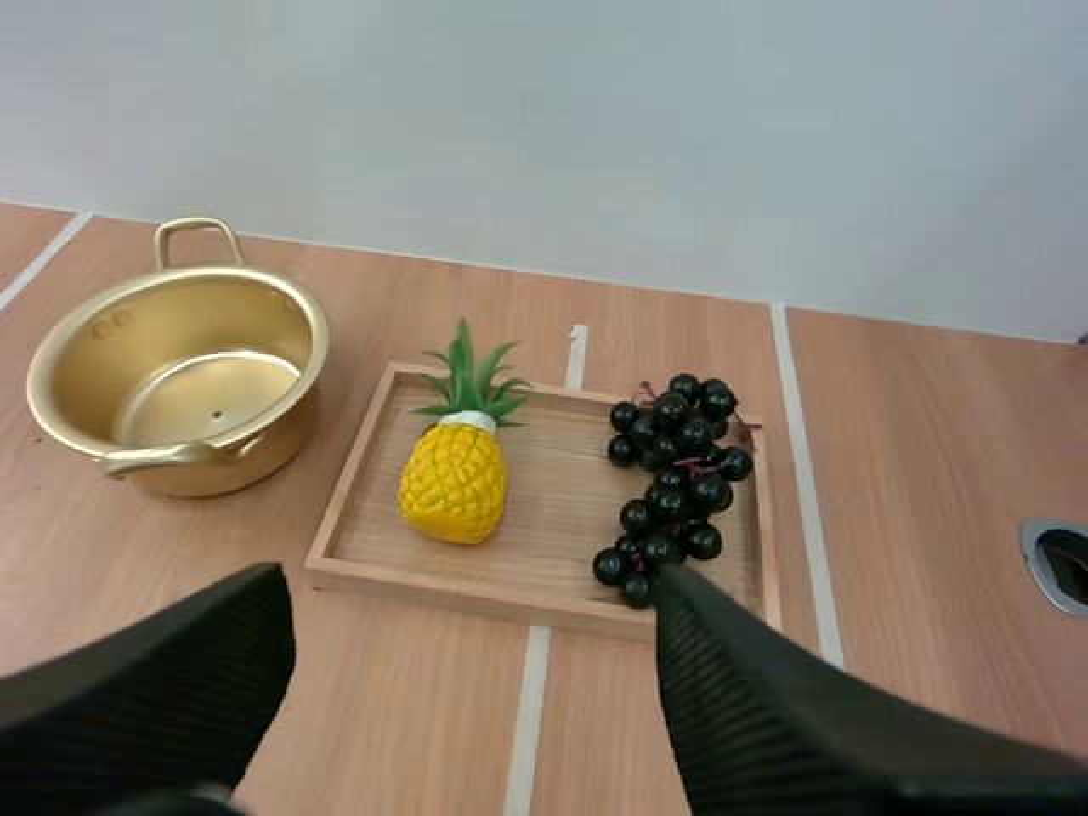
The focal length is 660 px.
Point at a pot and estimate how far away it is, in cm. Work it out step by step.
Position in the image: (179, 378)
Opposite edges: (96, 296), (292, 454)
Size in pixels = √((292 − 96)² + (454 − 296)²) = 252 px
True size ≈ 16.0 cm
Distance = focal length × true size ÷ size in pixels = 660 × 16.0 ÷ 252 = 41.9 cm
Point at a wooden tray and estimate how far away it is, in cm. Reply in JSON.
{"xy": [527, 577], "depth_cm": 37.9}
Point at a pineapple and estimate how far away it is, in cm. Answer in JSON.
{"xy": [454, 475], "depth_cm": 35.2}
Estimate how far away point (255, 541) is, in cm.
39.1
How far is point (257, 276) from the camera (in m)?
0.43
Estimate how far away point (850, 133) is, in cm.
44.4
